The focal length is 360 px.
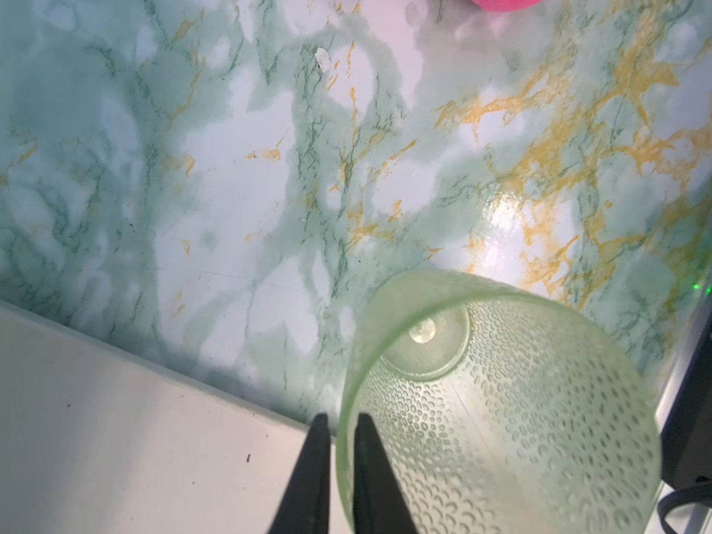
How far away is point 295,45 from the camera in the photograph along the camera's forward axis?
16.7cm

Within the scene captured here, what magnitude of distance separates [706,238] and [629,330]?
5.9 centimetres

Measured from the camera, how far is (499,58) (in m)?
0.174

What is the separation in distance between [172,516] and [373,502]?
6.82 inches

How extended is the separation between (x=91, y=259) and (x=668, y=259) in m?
0.295

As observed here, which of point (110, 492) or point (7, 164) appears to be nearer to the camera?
point (7, 164)

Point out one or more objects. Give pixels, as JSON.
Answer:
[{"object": "pale green tumbler", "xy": [502, 417]}]

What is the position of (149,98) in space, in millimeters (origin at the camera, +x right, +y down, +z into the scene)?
(-103, -79, 166)

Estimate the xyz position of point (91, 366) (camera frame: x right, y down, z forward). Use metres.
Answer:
(-0.132, 0.046, 0.178)

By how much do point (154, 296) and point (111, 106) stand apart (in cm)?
9.1

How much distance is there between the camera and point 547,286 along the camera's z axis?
190 millimetres

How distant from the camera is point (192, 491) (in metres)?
0.190

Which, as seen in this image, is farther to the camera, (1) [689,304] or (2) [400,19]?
(1) [689,304]

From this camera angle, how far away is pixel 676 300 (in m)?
0.195

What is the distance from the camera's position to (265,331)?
18.4 centimetres

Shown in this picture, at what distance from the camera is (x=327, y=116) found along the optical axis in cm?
17.2

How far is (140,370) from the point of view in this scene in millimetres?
179
